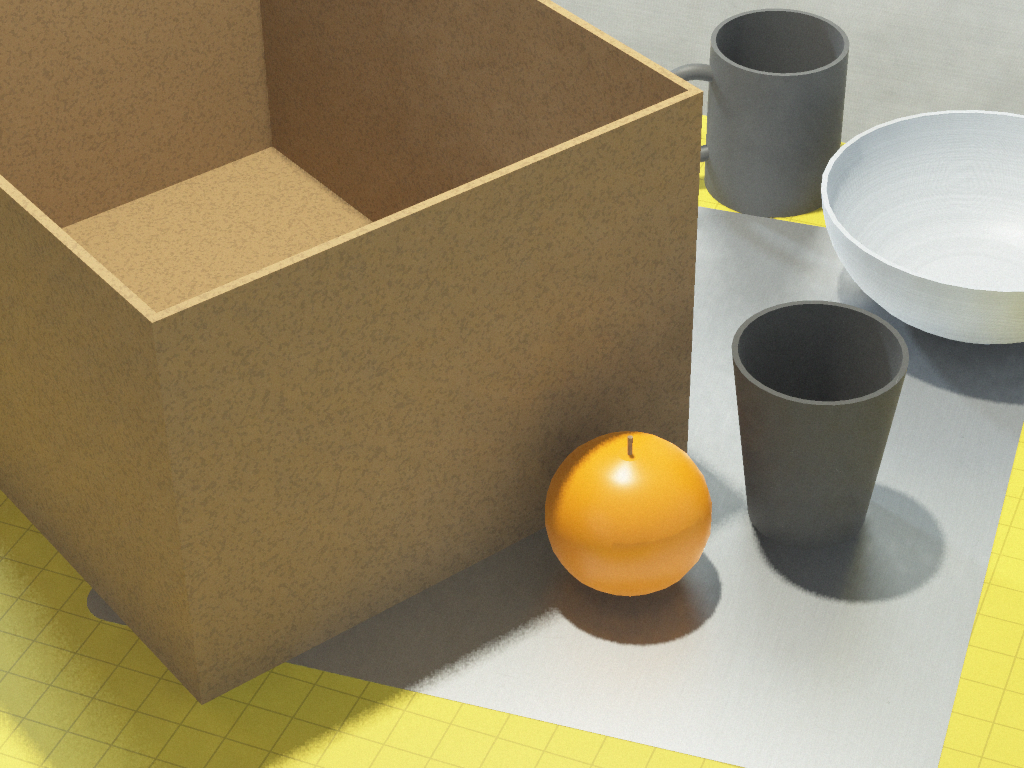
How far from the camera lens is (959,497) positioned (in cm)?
119.3

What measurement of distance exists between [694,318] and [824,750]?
0.34 m

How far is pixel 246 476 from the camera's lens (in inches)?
40.34

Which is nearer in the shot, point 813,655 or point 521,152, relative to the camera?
point 813,655

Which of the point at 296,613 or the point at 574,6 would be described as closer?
the point at 296,613

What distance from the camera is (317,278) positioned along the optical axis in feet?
3.26

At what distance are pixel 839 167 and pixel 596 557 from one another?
1.135 feet

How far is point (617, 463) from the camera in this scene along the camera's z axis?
43.32 inches

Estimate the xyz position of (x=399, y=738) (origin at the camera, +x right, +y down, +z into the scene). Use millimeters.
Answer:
(-52, 163, 1062)

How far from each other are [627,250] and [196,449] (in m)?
0.24

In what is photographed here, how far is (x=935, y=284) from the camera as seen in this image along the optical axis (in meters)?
1.23

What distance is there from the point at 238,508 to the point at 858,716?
0.30 metres

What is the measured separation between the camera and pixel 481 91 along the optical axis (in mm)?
1241

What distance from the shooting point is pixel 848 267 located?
128.0 centimetres

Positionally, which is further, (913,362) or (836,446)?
(913,362)

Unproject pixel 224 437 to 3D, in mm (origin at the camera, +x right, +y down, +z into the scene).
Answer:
(-125, 23, 1004)

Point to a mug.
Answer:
(772, 113)

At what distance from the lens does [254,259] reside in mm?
1369
